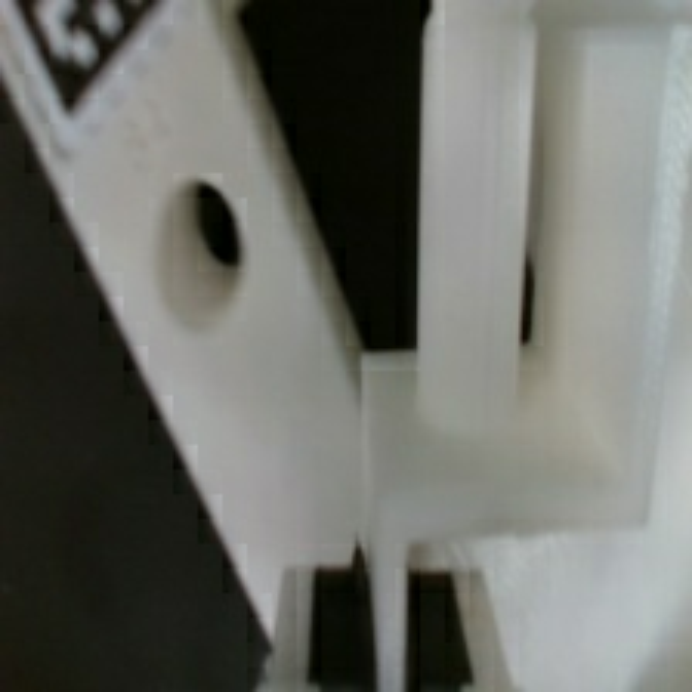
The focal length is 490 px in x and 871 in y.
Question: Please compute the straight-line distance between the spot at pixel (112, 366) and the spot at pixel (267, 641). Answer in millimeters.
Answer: 58 millimeters

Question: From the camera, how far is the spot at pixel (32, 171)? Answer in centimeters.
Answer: 11.0 centimeters

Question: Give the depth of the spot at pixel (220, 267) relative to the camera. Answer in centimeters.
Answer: 11.3 centimeters

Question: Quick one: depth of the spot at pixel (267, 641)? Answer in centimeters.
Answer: 13.5 centimeters

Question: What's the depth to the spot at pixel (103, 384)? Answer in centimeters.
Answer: 12.0 centimeters

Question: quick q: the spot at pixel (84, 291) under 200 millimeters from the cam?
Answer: Yes

